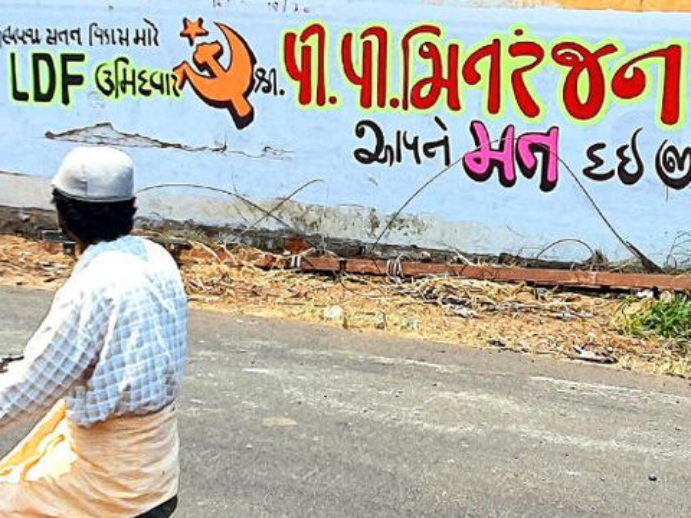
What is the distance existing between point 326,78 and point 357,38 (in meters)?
0.46

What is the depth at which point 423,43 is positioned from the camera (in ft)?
32.5

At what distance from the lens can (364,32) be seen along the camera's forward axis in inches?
395

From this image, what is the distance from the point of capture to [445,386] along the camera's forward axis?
22.7ft

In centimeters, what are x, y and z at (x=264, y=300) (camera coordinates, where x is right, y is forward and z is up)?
(-66, 908, -33)

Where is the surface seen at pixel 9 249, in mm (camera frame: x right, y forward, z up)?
(-3139, 10403, 88)

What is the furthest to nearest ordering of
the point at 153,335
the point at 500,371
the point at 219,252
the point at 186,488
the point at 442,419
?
the point at 219,252 > the point at 500,371 > the point at 442,419 > the point at 186,488 > the point at 153,335

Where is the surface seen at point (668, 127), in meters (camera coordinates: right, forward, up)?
(2.70, 9.44, 1.10)

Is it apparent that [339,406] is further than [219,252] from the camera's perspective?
No

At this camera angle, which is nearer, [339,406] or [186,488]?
[186,488]

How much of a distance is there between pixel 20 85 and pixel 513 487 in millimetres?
7653

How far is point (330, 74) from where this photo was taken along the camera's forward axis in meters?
10.2

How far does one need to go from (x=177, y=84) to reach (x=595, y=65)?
3875 millimetres

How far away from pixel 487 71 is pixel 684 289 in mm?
2509

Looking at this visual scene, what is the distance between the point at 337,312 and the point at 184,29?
11.4ft

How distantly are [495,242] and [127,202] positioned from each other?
7308 millimetres

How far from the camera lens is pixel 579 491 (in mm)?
5299

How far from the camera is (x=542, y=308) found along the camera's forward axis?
8996mm

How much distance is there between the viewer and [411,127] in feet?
32.9

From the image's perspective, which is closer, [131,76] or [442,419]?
[442,419]

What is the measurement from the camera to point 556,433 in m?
6.14

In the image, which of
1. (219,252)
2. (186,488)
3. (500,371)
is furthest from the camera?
(219,252)

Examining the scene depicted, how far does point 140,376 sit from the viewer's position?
2.80 meters
